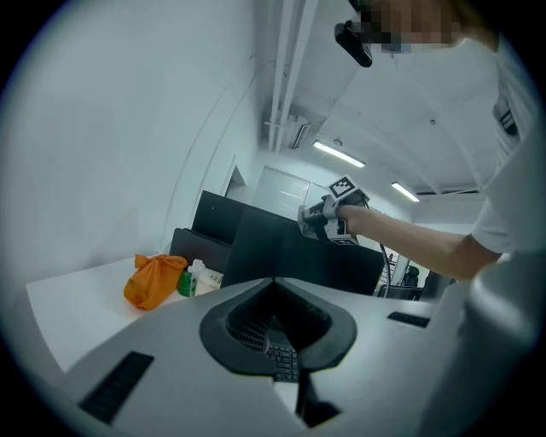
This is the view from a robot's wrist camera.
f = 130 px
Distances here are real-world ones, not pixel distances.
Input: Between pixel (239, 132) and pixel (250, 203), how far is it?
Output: 166.2 cm
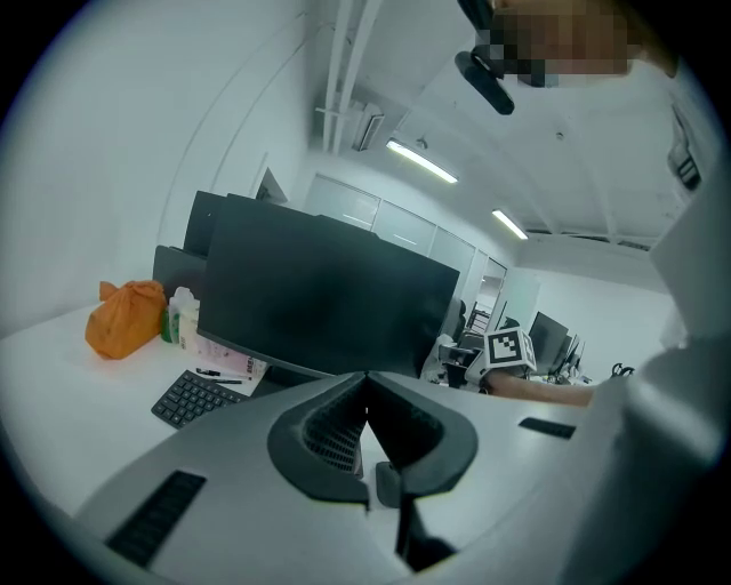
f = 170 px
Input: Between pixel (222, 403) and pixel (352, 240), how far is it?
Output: 43.1 cm
